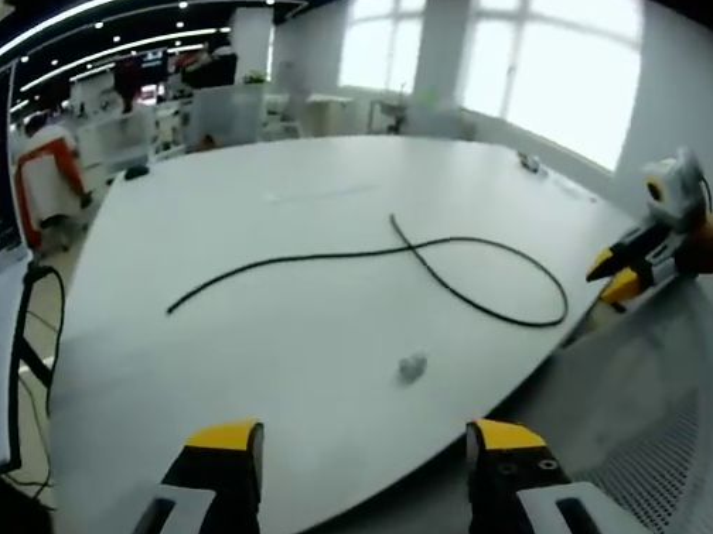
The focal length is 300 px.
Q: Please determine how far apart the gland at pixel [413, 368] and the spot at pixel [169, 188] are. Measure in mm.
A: That's roughly 752 mm.
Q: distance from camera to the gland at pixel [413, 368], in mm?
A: It's roughly 323 mm from the lens.
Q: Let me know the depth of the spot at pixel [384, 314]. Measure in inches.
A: It's about 15.4 in away.
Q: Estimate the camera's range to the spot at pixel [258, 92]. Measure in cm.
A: 132.1 cm.
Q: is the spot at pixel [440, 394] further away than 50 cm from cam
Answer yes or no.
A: No
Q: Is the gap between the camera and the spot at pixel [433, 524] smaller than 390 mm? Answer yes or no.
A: Yes
